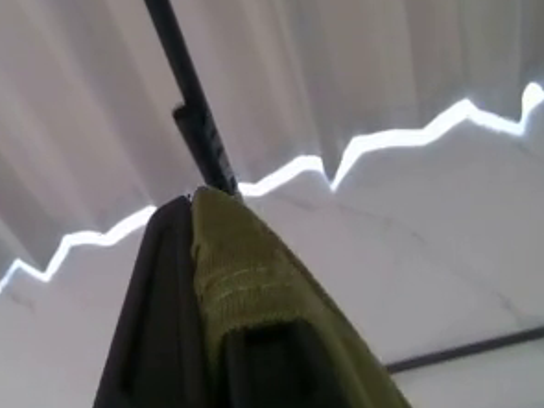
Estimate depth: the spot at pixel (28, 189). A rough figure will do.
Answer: 1.4m
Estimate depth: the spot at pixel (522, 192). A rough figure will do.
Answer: 1.4m
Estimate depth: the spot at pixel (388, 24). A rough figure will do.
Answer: 1.3m
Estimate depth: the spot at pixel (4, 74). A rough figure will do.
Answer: 1.2m
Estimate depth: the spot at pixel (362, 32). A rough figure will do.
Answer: 1.3m
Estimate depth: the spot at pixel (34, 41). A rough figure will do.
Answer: 1.2m
